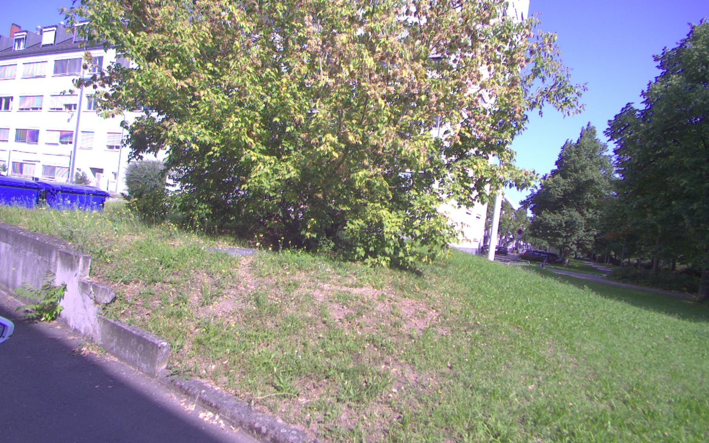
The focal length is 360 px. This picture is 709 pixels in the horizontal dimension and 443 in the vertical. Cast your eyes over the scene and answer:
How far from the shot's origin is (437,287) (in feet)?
19.2

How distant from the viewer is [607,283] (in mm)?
19304

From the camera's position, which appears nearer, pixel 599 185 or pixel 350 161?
pixel 350 161

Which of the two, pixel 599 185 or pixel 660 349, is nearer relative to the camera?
pixel 660 349

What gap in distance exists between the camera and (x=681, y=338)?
6034 mm

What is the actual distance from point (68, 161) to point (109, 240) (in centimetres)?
3447

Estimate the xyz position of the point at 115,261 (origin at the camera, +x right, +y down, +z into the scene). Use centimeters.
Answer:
(-286, 34, 432)

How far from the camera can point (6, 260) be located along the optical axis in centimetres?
478

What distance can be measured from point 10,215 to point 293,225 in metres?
4.44

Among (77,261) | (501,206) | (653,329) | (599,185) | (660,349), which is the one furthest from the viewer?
(599,185)

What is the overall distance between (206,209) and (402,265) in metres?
3.65

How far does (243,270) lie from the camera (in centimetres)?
486

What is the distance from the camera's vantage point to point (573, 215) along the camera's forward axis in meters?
32.8

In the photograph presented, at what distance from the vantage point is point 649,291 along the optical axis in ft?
57.1

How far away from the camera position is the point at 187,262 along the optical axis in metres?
4.68

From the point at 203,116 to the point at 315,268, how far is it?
3130 millimetres

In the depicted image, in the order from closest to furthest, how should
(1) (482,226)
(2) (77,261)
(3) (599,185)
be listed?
(2) (77,261) < (1) (482,226) < (3) (599,185)

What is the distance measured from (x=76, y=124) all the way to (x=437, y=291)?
122 feet

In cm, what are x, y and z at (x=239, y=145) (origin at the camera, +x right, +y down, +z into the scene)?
(-178, -126, 555)

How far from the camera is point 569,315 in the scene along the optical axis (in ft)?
19.5

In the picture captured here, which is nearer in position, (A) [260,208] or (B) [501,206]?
(A) [260,208]

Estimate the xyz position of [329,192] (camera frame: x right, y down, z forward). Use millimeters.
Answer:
(-417, -592, 5819)

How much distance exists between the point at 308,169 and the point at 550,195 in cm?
3778
